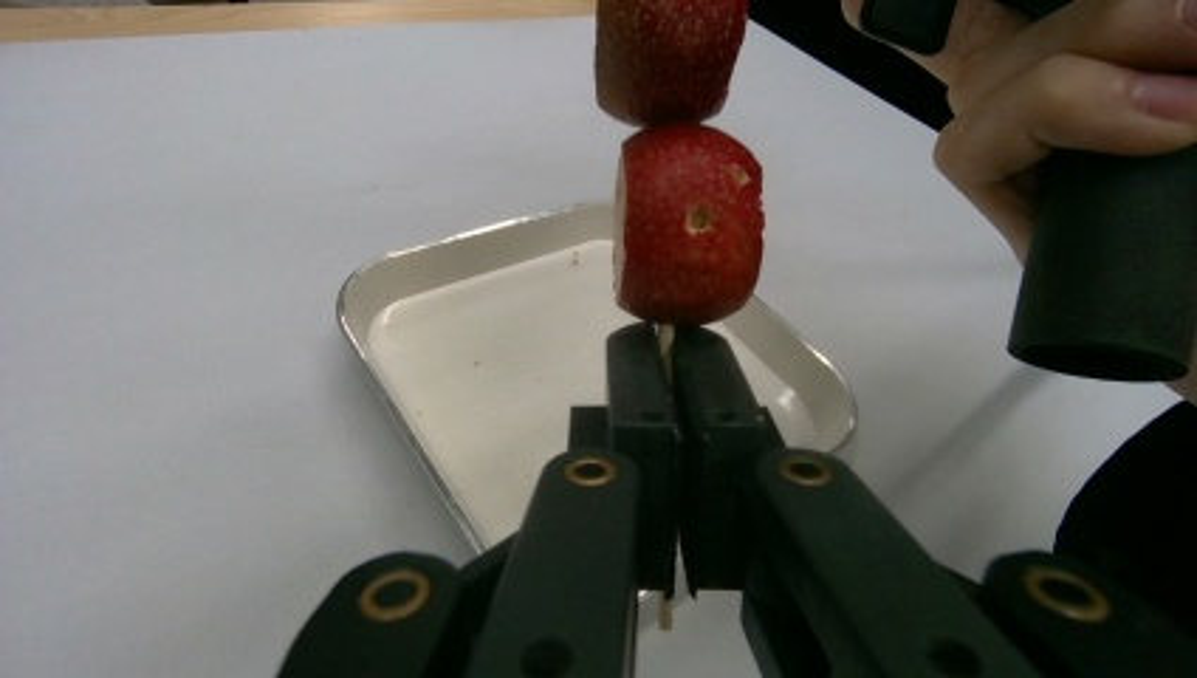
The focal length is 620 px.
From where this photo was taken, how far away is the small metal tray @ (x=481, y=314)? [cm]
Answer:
23.8 centimeters.
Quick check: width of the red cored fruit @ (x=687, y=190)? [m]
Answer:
0.023 meters.
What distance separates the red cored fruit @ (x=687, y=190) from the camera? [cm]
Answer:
8.9 centimeters.
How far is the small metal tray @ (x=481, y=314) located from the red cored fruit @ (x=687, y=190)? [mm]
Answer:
161 millimeters.
